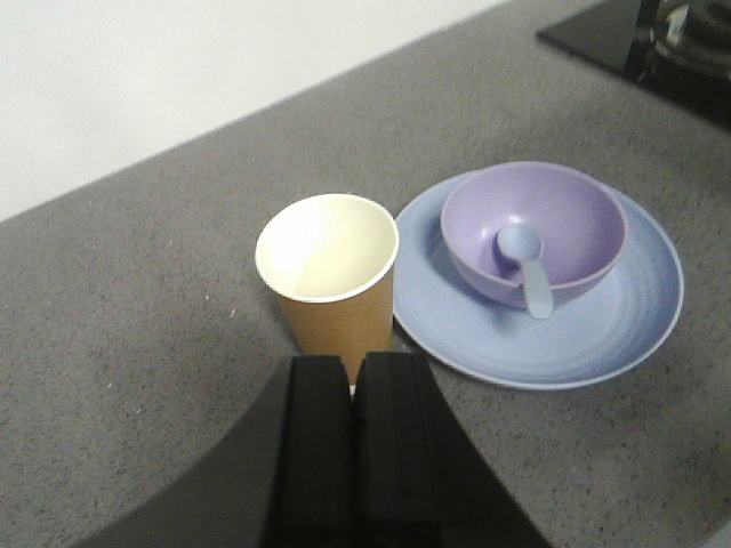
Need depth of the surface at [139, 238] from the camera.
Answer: 0.561 m.
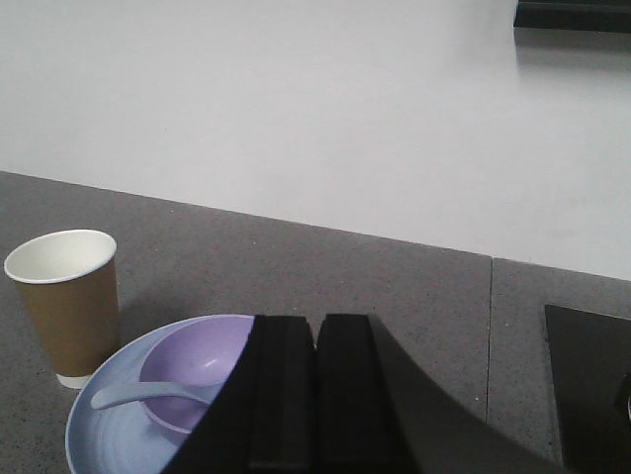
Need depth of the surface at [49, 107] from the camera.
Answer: 0.853 m.
